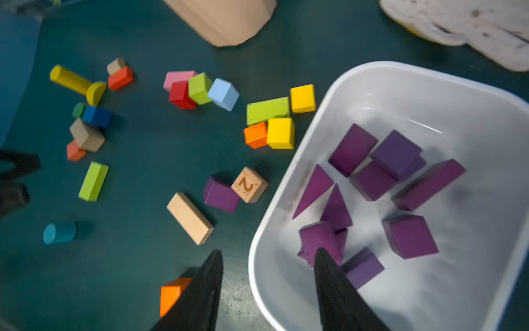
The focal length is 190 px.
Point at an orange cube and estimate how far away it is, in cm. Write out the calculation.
Pixel: (254, 132)
Edge pixels: (254, 125), (258, 147)
Size in the image = sqrt((258 - 254)^2 + (147 - 125)^2) = 22 px
Physical size ≈ 3.0 cm
Depth = focal length * physical size / size in the image = 190 * 3.0 / 22 = 25.9 cm
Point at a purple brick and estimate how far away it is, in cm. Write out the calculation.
Pixel: (355, 146)
Edge pixels: (338, 170), (366, 131)
Size in the image = sqrt((366 - 338)^2 + (170 - 131)^2) = 48 px
Physical size ≈ 5.1 cm
Depth = focal length * physical size / size in the image = 190 * 5.1 / 48 = 20.2 cm
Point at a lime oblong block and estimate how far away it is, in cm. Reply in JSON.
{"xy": [91, 189], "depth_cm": 32.9}
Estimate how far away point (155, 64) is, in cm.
37.6
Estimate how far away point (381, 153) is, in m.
0.17
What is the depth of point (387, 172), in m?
0.18
